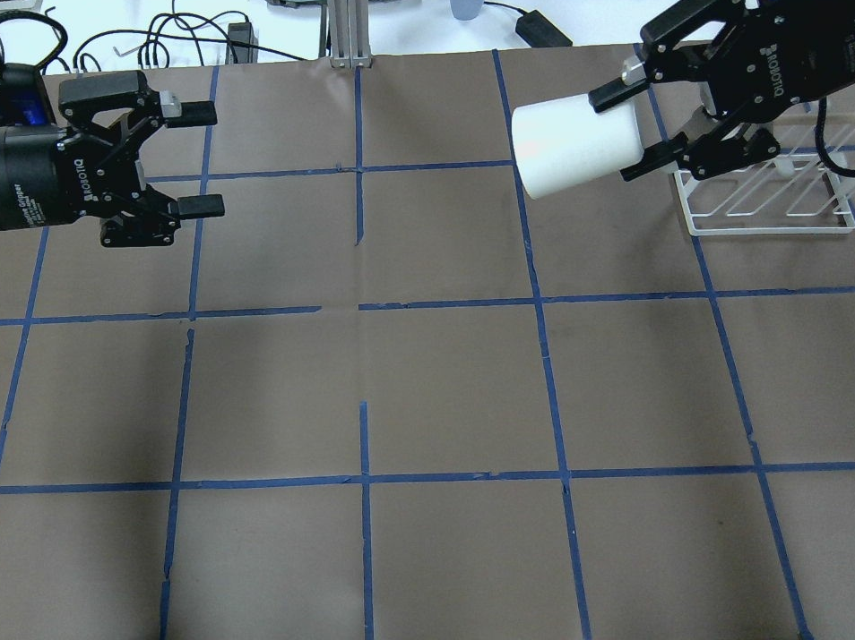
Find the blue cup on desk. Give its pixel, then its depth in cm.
(463, 7), 117.9 cm
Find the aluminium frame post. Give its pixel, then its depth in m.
(349, 15), 0.971 m
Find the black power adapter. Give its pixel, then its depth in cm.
(532, 26), 116.3 cm
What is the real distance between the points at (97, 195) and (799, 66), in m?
0.500
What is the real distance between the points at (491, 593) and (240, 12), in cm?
112.5
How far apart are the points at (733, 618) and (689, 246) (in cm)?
48.6
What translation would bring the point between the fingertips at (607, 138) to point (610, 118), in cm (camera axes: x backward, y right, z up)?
2.5, -0.8, 0.7
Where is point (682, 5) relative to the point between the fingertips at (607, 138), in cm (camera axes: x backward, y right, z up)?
6.1, 2.4, 7.0
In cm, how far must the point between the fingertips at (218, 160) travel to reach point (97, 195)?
9.7
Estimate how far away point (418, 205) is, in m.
0.948
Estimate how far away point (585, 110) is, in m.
0.457
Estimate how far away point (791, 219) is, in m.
0.902
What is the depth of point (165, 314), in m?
0.897
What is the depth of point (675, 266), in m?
0.881
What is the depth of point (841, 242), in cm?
88.8
